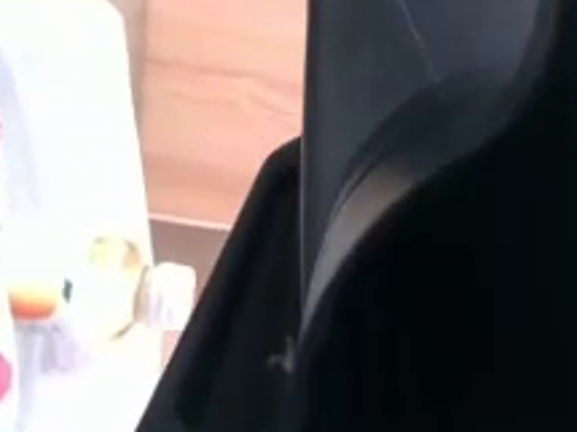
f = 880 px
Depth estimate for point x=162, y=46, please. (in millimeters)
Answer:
954 mm
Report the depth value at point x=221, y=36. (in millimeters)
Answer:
945 mm
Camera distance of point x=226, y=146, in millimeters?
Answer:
980 mm
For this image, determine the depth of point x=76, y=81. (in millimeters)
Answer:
539 mm
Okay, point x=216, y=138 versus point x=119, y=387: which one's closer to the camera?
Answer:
point x=119, y=387
